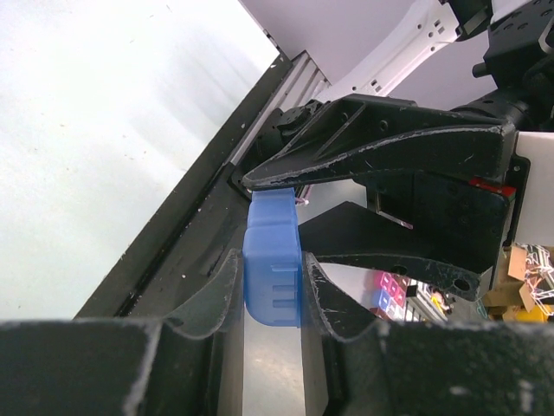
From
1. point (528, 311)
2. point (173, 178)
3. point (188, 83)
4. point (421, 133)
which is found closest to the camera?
point (421, 133)

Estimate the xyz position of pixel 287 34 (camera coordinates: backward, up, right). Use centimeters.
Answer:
(-71.3, 37.4, 1.7)

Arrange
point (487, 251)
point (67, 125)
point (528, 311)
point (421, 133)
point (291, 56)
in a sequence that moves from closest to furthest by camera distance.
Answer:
point (421, 133) < point (487, 251) < point (67, 125) < point (291, 56) < point (528, 311)

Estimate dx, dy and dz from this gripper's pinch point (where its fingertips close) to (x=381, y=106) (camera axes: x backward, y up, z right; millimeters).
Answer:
(-26, 72, 55)

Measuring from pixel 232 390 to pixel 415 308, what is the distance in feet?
2.57

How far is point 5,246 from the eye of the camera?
304 mm

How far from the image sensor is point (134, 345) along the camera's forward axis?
0.04 meters

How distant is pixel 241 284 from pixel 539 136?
146 millimetres

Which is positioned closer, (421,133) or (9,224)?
(421,133)

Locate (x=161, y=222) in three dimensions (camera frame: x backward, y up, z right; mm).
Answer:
(-417, -14, -147)

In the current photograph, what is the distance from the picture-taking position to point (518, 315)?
3564 mm

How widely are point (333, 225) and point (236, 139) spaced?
37.1 centimetres

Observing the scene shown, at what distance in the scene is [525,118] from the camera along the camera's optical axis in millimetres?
193

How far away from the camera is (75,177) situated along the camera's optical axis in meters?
0.36

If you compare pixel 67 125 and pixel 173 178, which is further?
pixel 173 178

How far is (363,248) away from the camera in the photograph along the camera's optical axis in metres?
0.19

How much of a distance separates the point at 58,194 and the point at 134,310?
0.14m

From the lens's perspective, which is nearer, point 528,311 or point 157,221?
point 157,221

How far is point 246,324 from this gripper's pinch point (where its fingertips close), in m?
0.34

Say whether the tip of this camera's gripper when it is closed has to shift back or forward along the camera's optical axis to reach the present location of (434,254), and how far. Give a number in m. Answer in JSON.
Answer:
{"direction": "forward", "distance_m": 0.034}

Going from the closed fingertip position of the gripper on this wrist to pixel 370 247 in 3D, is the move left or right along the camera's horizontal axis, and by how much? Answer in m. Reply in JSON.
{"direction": "right", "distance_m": 0.053}

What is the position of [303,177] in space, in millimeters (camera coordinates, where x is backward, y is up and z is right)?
(-170, 17, 12)

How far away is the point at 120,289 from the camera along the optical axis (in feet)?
1.20

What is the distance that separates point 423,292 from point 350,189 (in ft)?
1.01

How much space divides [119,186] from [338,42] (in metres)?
0.55

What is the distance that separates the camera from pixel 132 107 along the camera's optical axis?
1.396 ft

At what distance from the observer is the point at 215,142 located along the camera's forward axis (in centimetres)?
51.1
